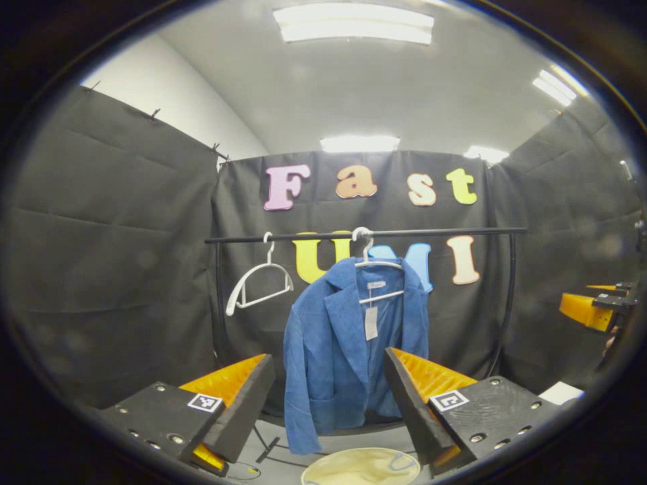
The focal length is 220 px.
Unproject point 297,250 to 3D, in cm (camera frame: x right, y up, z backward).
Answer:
(-14.4, -4.9, -118.5)

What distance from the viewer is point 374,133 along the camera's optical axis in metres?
2.688

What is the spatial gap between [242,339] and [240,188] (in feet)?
3.483

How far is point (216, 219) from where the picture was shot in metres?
1.252

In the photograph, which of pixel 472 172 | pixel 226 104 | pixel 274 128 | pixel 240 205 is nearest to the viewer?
pixel 472 172

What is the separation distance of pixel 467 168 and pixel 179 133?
72.68 inches

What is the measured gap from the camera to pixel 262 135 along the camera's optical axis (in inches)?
107.26

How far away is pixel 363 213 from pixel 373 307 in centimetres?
77.9

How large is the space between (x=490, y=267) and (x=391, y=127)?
2.482m

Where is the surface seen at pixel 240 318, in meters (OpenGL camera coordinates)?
(-0.463, -0.479, -1.071)

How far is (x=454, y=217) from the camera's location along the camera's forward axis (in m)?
0.980

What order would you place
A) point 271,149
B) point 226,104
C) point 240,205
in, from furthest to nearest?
point 271,149
point 226,104
point 240,205

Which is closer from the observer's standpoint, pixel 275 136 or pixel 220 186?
pixel 220 186

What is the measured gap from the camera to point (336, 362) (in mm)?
441

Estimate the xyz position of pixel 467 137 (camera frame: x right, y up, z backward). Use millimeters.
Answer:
(2028, 1700, -2189)

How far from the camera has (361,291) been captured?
537 millimetres

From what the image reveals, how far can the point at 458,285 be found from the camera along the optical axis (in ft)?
3.347

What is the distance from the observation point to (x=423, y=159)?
3.661 feet

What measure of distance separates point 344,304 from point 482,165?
1.220m

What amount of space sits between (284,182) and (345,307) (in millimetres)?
1069

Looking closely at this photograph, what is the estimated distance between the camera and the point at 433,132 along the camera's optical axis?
233.4 cm

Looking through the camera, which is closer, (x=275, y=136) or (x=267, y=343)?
(x=267, y=343)
